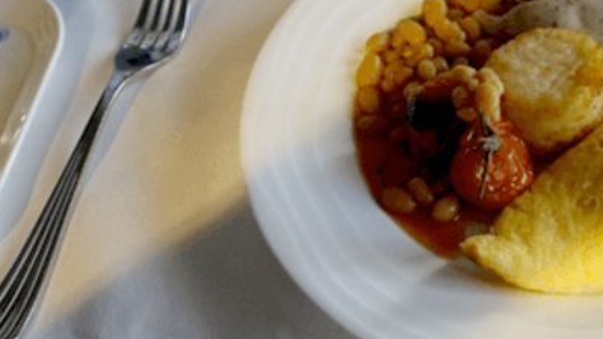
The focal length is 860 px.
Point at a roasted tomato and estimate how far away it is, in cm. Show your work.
Position in the image: (491, 164)
Endpoints: (487, 209), (496, 120)
Size in pixels = sqrt((496 - 487)^2 + (209 - 120)^2) = 89 px
Real size ≈ 3.1 cm
Distance from the camera = focal length * real size / size in pixels = 860 * 3.1 / 89 = 30.0 cm
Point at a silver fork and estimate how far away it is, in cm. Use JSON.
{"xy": [55, 215], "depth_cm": 30.0}
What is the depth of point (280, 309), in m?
0.279
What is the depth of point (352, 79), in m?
0.334
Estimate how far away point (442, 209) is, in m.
0.301
